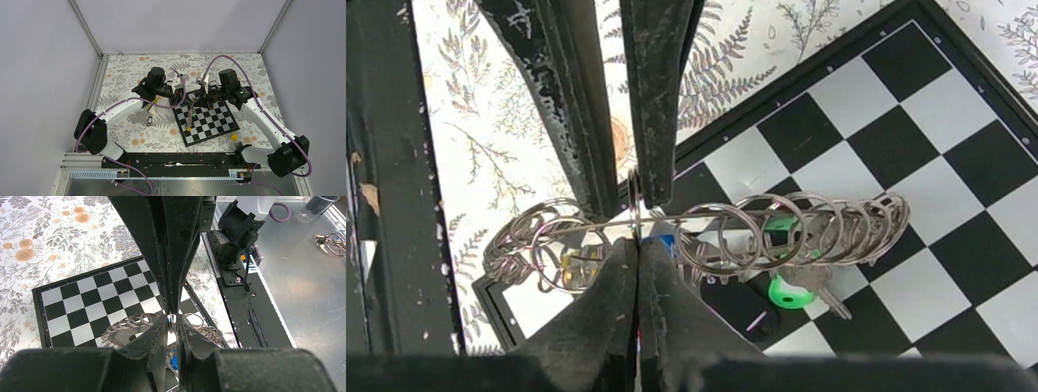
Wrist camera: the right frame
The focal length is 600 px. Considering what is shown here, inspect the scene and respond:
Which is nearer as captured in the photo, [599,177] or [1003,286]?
[599,177]

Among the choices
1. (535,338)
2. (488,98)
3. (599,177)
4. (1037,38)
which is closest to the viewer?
(535,338)

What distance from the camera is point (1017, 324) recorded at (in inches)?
12.34

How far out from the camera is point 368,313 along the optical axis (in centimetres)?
38.1

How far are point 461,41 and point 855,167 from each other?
27.8cm

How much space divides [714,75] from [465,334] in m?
0.227

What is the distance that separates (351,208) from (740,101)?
0.273m

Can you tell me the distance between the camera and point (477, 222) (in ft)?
1.257

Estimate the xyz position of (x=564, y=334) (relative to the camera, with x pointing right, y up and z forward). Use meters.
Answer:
(-0.019, -0.020, 0.086)

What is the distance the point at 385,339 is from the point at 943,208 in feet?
1.134

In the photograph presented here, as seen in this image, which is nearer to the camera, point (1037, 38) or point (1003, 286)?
point (1003, 286)

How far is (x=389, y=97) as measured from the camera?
407 mm

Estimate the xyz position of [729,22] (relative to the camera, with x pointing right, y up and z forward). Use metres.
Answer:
(0.023, 0.110, 0.383)

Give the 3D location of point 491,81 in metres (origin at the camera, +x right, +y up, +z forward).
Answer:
(-0.138, 0.079, 0.399)

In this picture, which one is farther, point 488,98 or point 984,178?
point 488,98

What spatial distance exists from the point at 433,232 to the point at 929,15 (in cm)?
33.3

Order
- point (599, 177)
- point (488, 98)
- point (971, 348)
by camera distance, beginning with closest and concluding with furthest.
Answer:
point (599, 177), point (971, 348), point (488, 98)

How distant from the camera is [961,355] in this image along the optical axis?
1.031 ft

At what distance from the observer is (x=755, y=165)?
0.344 metres

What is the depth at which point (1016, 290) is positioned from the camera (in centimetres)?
31.6

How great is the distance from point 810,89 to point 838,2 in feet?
0.224

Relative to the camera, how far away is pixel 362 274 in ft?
1.265

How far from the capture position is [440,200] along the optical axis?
0.389m
